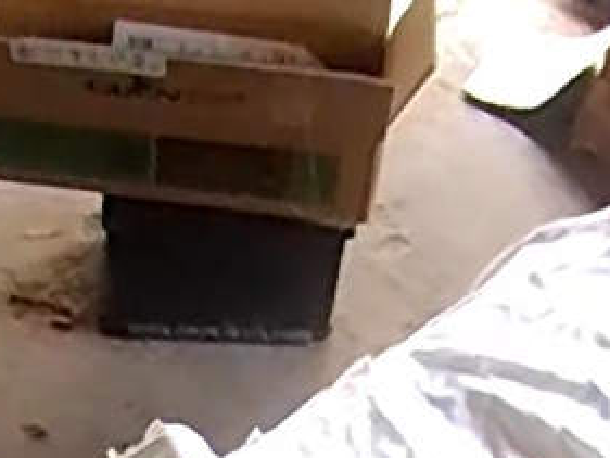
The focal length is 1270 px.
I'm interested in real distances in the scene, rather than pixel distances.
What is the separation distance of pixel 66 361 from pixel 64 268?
4.68 inches

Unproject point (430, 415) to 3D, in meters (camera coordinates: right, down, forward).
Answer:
(0.064, 0.095, 0.656)

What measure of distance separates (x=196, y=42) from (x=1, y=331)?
0.353 metres

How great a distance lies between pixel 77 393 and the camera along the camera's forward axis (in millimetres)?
1192

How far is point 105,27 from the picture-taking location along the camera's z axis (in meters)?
1.188

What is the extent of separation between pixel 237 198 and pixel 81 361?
0.243 m

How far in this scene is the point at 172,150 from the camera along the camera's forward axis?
1097 millimetres

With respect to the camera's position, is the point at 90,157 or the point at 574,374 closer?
the point at 574,374

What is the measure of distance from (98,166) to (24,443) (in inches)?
10.52

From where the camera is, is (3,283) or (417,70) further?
(3,283)

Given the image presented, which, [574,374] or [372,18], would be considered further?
[372,18]

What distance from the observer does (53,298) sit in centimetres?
127.6

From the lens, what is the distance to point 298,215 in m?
1.133

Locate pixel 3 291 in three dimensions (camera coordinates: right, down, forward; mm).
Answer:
(-312, 65, 1290)

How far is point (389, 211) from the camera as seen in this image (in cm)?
140.3

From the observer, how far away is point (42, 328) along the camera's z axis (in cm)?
125.6

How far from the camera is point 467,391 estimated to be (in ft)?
2.179

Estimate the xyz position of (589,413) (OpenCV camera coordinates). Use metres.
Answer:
(0.143, 0.093, 0.661)

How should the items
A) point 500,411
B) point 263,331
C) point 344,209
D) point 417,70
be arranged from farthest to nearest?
1. point 263,331
2. point 344,209
3. point 417,70
4. point 500,411

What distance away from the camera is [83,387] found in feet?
3.923

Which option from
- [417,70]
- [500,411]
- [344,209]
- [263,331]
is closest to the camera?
[500,411]

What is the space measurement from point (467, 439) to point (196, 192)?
53.8 cm

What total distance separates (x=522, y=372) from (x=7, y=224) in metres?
0.788
